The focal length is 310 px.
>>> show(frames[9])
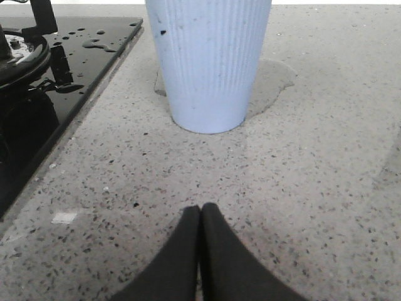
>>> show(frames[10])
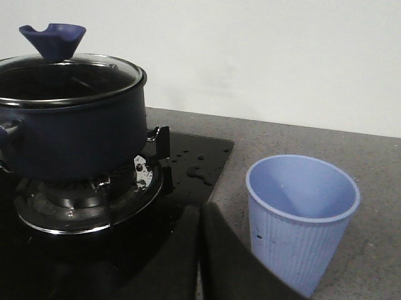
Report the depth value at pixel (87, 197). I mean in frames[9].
It's roughly 16.8 centimetres from the lens.
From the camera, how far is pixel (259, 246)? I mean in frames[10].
About 24.6 centimetres from the camera.
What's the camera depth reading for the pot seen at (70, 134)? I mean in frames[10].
Somewhere near 28.6 centimetres.
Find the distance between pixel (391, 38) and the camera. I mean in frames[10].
Estimated at 47.2 centimetres.
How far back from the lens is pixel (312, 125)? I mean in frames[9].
Close to 22.2 centimetres.
